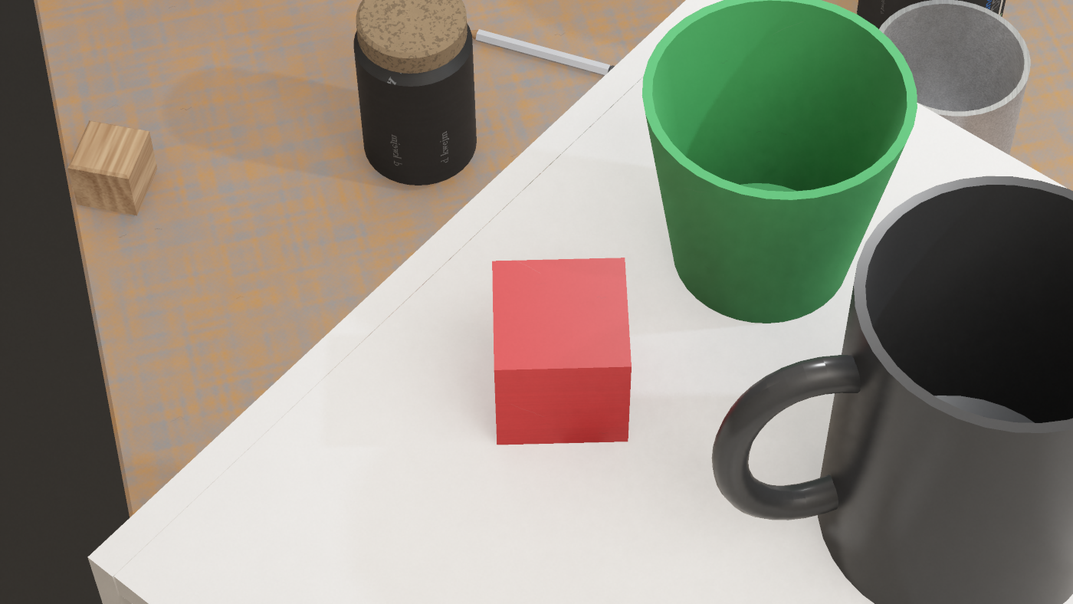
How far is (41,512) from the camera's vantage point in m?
2.07

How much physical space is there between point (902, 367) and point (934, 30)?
0.52 metres

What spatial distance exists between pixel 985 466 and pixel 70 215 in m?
1.78

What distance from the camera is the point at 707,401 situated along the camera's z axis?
706 millimetres

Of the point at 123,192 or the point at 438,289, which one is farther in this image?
the point at 123,192

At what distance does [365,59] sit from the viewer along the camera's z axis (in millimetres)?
1160

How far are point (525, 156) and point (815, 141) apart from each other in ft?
0.32

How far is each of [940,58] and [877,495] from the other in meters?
0.60

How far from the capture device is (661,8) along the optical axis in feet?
4.26

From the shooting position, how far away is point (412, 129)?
1.18 meters

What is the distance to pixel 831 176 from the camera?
2.409 ft

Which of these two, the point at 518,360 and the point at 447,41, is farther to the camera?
the point at 447,41

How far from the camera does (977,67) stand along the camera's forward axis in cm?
118.1

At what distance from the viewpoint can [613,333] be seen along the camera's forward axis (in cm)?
67.2

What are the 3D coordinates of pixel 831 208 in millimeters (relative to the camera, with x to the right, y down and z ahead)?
(85, -27, 663)

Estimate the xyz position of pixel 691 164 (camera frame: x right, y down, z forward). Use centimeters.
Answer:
(4.4, -3.9, 66.2)

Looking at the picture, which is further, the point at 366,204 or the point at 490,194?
the point at 366,204
